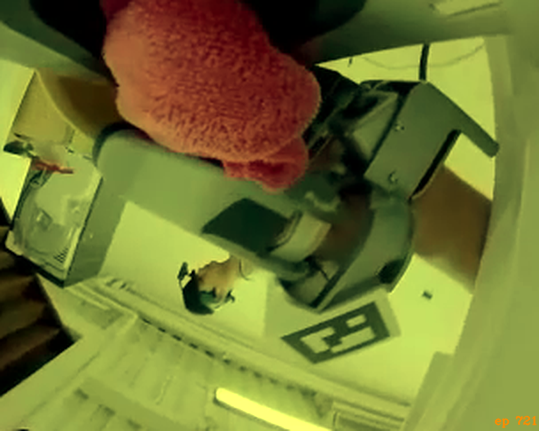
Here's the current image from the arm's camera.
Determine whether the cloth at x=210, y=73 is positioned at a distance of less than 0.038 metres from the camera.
No
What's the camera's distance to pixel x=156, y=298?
Close to 3.17 metres.
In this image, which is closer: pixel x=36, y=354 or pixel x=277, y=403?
The nearer one is pixel x=36, y=354.
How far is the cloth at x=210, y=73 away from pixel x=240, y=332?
roughly 3.54 metres
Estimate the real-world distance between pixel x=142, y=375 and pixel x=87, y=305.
roughly 1.01 metres
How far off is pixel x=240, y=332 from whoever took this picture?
The camera is 3.26 metres from pixel x=240, y=332.
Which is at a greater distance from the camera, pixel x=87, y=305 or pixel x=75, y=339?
That's pixel x=87, y=305.
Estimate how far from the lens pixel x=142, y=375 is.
Looks like 2.12 metres.
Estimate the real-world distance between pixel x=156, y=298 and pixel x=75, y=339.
Around 1.42 metres, point to point.
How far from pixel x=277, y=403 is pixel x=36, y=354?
Roughly 2.60 metres.
